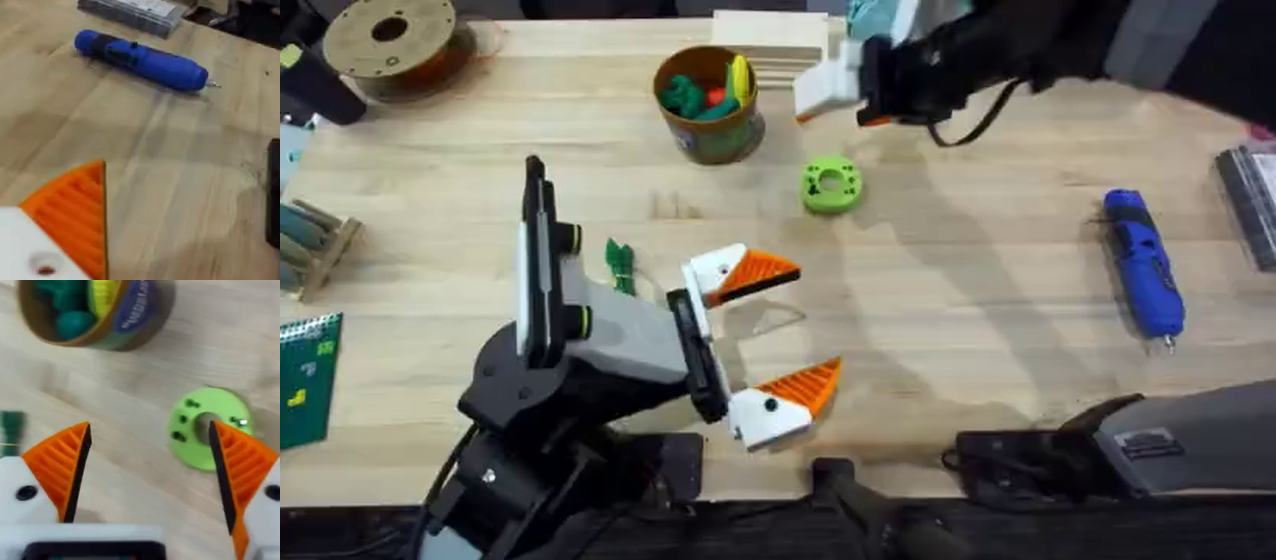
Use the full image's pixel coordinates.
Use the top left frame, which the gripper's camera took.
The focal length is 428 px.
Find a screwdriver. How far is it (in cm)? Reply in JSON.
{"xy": [139, 60], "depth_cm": 62.3}
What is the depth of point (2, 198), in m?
0.39
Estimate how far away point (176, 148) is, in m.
0.51
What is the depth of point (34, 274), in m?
0.15
